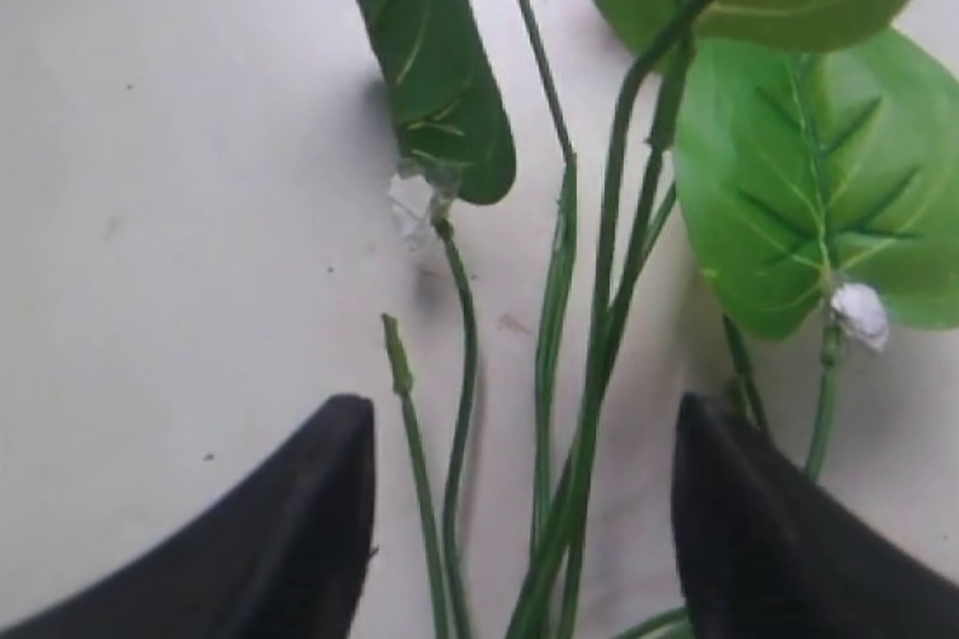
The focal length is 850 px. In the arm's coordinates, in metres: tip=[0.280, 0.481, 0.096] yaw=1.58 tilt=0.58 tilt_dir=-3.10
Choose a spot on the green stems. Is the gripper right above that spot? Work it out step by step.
Green stems: pixel (579, 419)
Going straight down, the gripper lands at: (529, 438)
Gap right in the picture ≈ 0.013 m
Gap up in the picture ≈ 0.005 m
Picture right, in the arm's axes = (cos(yaw), sin(yaw)) = (cos(1.58), sin(1.58)) = (-0.009, 1.000)
Picture up, in the arm's axes = (-sin(yaw), cos(yaw)) = (-1.000, -0.009)
Move = gap right × picture right + gap up × picture up = 0.013 × (-0.009, 1.000) + 0.005 × (-1.000, -0.009) = (-0.005, 0.013) m
Goal = tip + move = (0.280, 0.481) + (-0.005, 0.013) = (0.275, 0.494) m
Distance to move = √((-0.005)² + 0.013²) = 0.014 m
Lined up (within 0.02 m)? 0.014 < 0.02, so yes
